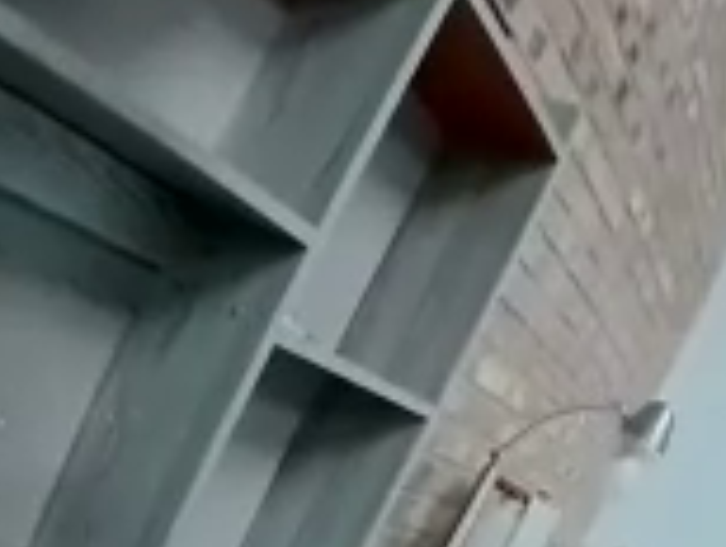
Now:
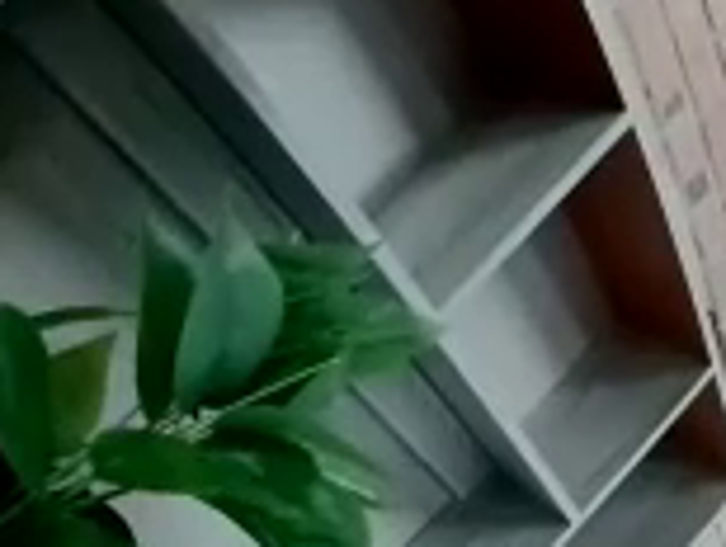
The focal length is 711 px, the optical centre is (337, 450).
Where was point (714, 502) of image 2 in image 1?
[526, 198]
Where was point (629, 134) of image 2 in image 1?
out of view
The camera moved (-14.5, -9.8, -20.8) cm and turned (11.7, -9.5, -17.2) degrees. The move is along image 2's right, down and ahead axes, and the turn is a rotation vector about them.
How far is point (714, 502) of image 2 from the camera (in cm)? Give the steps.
Match in image 1: (526, 198)
Lens distortion: too large to triangulate
Depth by eye ~ 83.7 cm
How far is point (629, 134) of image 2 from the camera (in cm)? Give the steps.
Match in image 1: out of view, so can't triangulate
Depth by eye ~ 47.0 cm
